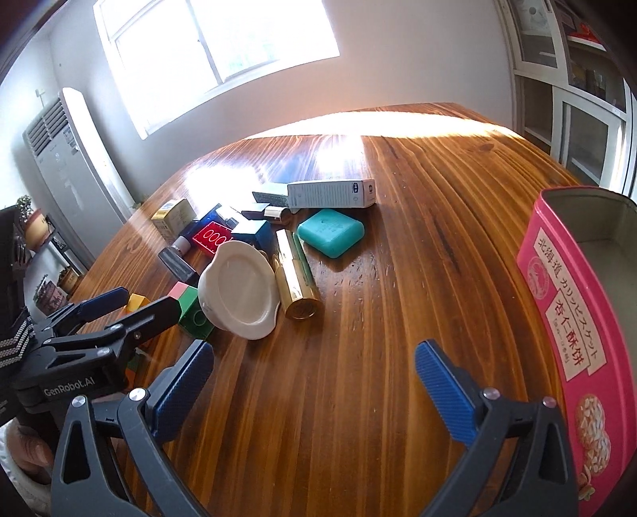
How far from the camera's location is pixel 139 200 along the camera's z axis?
1.526m

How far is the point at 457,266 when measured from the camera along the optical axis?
0.508 ft

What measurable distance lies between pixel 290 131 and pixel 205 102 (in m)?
0.926

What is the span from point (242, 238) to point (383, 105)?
1.191 m

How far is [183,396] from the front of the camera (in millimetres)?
72

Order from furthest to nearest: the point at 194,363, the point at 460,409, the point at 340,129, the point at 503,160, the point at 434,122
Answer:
the point at 340,129, the point at 434,122, the point at 503,160, the point at 194,363, the point at 460,409

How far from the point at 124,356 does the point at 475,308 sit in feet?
0.642

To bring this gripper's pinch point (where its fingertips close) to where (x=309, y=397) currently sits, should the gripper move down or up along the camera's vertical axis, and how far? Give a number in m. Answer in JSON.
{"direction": "down", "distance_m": 0.034}

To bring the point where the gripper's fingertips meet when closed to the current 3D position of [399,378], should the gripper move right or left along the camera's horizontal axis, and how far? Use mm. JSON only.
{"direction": "right", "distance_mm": 45}

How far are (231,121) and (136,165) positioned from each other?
872 millimetres

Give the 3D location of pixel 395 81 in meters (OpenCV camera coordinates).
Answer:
(0.397, -0.932, 0.874)

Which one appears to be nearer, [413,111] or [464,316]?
[464,316]

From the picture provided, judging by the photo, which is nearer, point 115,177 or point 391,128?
point 391,128

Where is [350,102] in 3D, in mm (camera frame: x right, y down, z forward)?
(182, -849, 996)

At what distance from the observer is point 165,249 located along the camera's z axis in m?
0.241

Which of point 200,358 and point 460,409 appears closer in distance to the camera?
point 460,409

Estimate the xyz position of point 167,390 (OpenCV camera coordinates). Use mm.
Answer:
(-50, 41, 66)

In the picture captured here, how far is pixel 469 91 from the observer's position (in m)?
0.804

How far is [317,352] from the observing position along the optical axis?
0.143 m

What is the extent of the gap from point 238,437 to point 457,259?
0.619ft

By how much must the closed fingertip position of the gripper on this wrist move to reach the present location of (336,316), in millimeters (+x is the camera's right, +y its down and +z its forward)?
(13, -8, 28)

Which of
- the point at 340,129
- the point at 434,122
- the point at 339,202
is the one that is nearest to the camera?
the point at 339,202

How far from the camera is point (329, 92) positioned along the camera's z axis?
973mm

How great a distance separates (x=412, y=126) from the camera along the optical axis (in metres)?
0.396

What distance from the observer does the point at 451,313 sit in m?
0.133

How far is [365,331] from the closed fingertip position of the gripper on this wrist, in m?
0.033

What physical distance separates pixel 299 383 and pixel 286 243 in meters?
0.106
